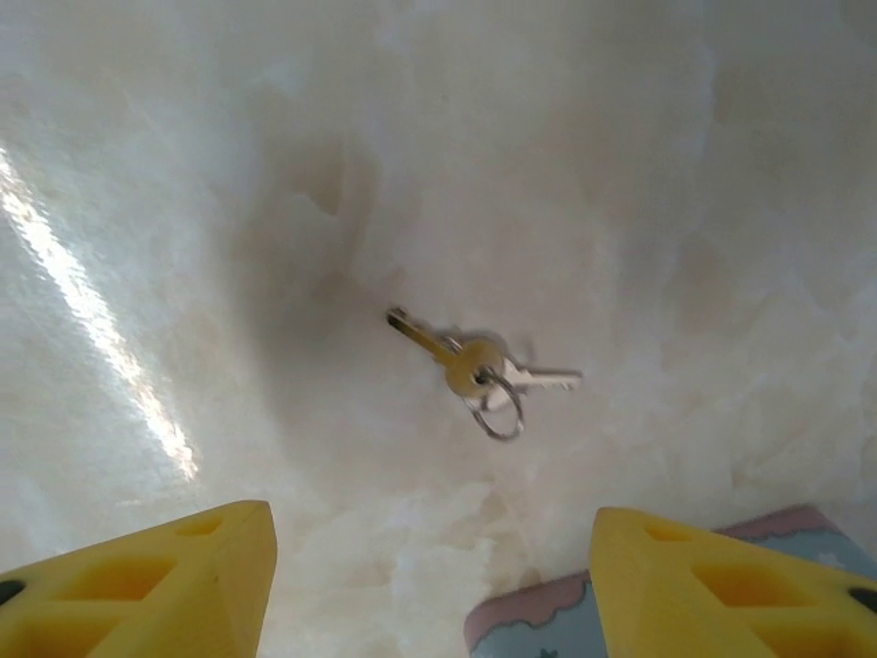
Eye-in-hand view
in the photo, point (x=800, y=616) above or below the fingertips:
below
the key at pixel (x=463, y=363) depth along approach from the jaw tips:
37 mm
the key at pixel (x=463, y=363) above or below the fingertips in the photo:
above
